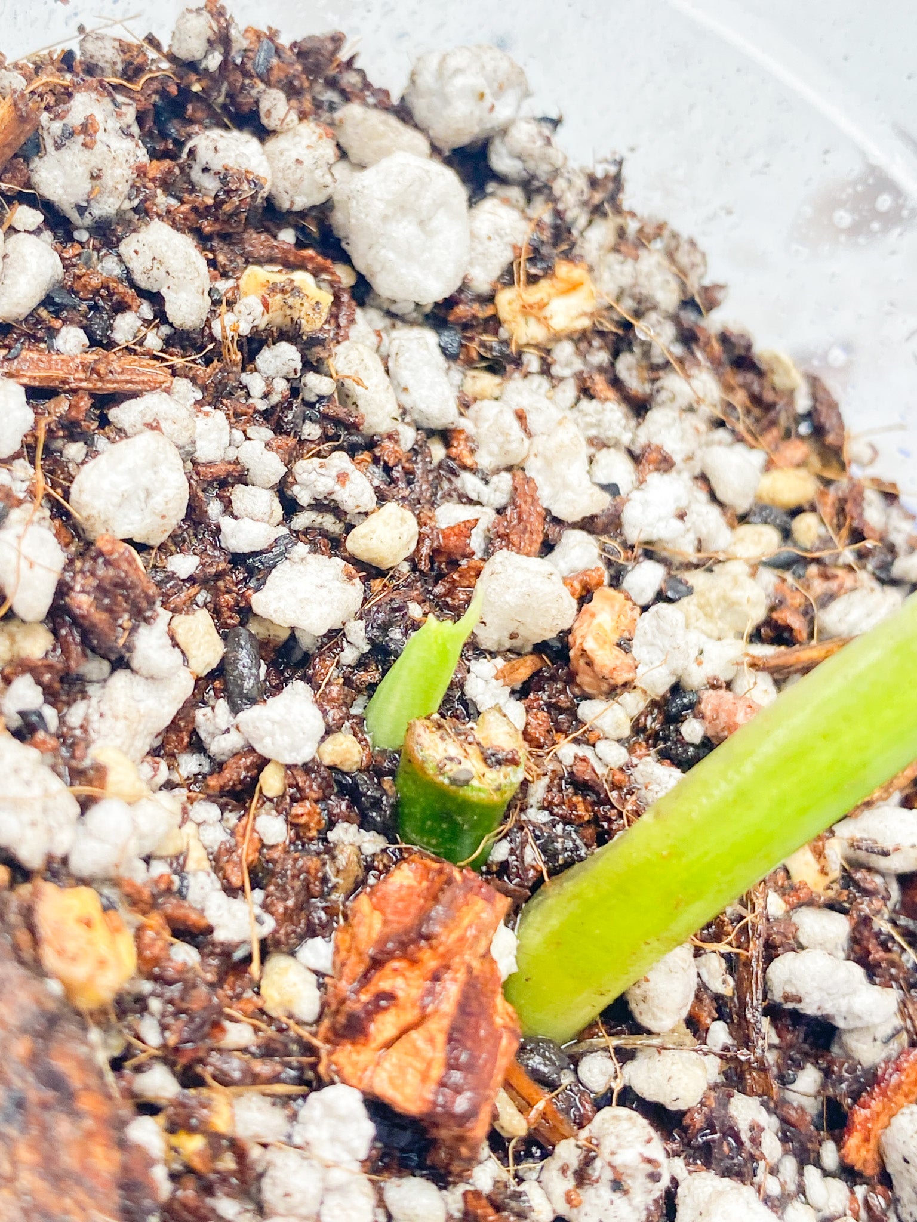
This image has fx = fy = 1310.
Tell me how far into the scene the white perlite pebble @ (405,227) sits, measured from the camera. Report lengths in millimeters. About 92 millimetres.
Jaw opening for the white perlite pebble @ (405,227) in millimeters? About 9 millimetres.
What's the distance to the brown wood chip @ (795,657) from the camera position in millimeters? About 95 millimetres.
